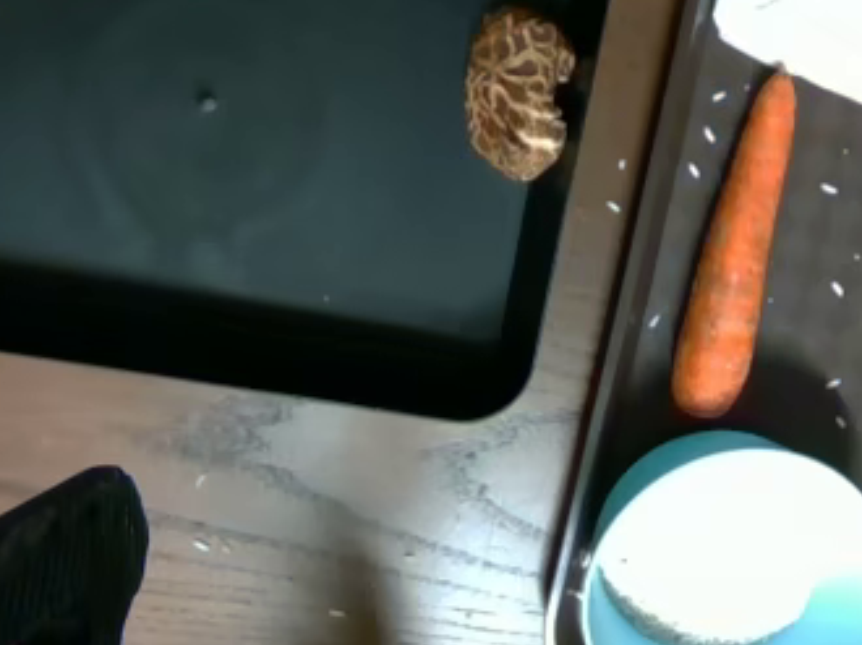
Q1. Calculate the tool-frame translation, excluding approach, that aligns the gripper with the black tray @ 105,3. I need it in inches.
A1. Slide 6.3 inches to the left and 0.2 inches up.

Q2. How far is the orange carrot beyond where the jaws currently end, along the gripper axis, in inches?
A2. About 7.9 inches.

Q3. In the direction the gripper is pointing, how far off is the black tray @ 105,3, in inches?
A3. Close to 9.3 inches.

